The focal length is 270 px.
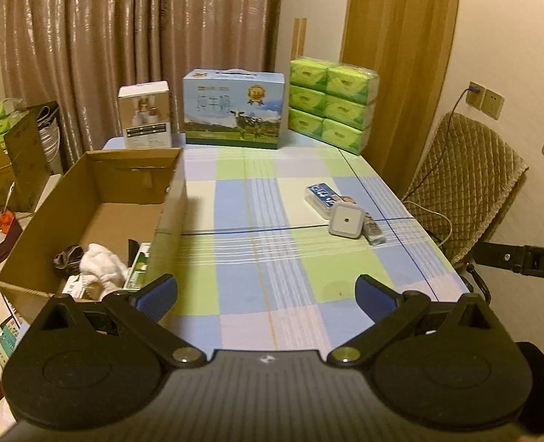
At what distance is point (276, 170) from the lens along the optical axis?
68.3cm

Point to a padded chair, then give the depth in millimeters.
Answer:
(464,183), 803 millimeters

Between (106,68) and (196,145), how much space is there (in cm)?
109.2

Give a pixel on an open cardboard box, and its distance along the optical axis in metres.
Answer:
[103,194], 0.507 metres

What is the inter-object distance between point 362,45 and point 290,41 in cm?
54.4

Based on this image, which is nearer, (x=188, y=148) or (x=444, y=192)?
(x=188, y=148)

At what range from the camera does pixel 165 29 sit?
1146mm

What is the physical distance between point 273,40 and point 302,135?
2.982ft

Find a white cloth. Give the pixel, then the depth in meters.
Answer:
(101, 265), 0.335 meters

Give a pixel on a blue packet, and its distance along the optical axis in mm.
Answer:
[322, 194], 570 mm

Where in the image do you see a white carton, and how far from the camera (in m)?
(146, 115), 0.609 m

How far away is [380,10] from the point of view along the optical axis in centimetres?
63.9

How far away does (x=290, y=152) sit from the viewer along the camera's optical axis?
77.0 cm

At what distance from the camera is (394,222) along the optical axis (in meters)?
0.573

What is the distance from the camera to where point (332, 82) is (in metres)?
0.700

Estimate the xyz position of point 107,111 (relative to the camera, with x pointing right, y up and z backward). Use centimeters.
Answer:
(-103.0, 68.0, -138.5)

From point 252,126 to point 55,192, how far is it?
0.533 metres

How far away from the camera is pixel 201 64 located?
4.349 ft

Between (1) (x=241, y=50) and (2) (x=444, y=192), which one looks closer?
(2) (x=444, y=192)

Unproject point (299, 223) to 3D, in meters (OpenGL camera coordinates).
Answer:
(0.054, -0.005, -0.543)

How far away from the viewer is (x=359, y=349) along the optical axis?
0.064m

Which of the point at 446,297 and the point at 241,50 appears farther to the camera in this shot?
the point at 241,50
